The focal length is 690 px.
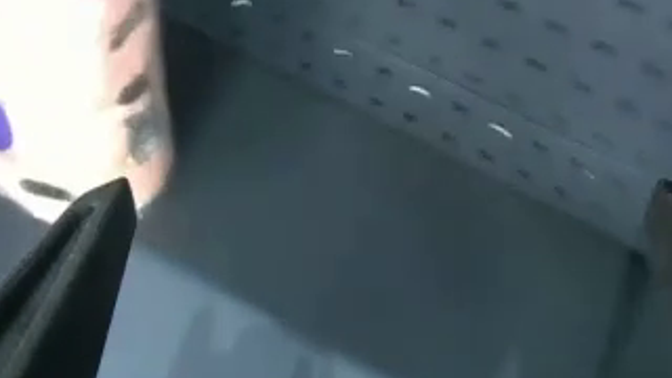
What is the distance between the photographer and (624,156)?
373 mm

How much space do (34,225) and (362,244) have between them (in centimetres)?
16.8

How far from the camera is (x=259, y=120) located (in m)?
0.411

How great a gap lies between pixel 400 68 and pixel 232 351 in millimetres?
186

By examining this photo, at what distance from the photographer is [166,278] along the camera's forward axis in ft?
1.133

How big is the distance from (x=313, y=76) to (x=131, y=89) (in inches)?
5.75

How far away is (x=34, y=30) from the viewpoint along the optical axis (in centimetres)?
25.2

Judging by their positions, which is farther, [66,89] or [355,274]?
[355,274]

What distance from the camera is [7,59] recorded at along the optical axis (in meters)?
0.263

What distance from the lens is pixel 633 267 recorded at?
397mm

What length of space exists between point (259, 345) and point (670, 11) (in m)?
0.243

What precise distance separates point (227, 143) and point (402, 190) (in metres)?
0.103

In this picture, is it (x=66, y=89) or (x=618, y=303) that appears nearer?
(x=66, y=89)

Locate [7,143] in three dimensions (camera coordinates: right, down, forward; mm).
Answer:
(-146, -20, 309)

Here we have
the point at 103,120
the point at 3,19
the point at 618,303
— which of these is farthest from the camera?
the point at 618,303

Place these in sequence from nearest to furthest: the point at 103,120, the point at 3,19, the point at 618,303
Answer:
the point at 3,19 → the point at 103,120 → the point at 618,303

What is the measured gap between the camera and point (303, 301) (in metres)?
0.350

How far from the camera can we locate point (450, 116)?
1.332 ft

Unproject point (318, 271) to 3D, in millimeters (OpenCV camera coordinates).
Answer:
(-10, 43, 361)

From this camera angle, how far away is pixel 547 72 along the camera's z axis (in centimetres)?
36.5

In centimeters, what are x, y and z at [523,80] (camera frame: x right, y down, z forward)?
(9.8, -5.7, 37.3)

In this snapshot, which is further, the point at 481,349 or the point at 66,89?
the point at 481,349

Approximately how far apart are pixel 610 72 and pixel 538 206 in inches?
3.63
